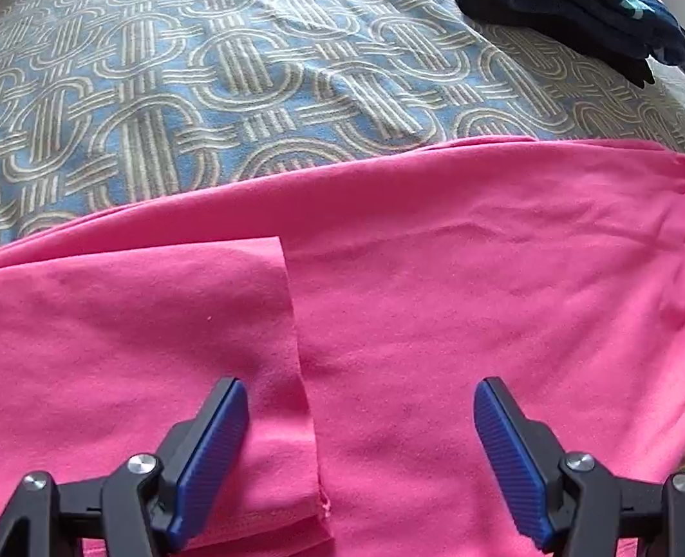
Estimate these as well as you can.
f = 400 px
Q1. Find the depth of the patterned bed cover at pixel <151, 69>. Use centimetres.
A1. 21.6 centimetres

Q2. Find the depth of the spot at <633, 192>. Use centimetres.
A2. 21.2 centimetres

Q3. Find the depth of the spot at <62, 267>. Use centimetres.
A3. 12.9 centimetres

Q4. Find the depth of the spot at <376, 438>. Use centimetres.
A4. 13.4 centimetres

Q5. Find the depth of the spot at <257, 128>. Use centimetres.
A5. 20.1 centimetres

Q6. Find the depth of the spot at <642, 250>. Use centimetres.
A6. 18.9 centimetres

